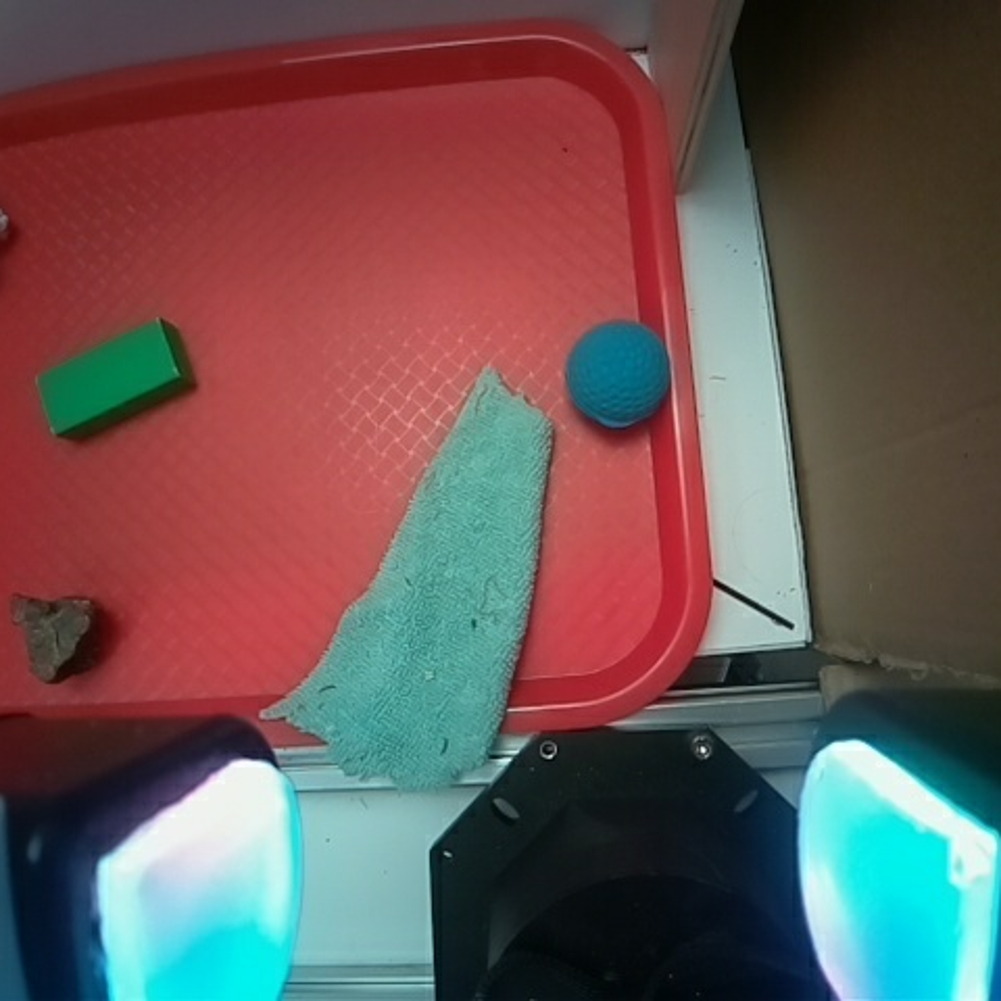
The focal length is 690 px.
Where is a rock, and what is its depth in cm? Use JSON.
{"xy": [51, 632], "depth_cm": 27.3}
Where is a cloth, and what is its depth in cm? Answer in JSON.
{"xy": [445, 595], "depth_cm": 28.2}
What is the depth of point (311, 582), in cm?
29.5
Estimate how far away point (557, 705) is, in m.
0.28
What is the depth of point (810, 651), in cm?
28.9
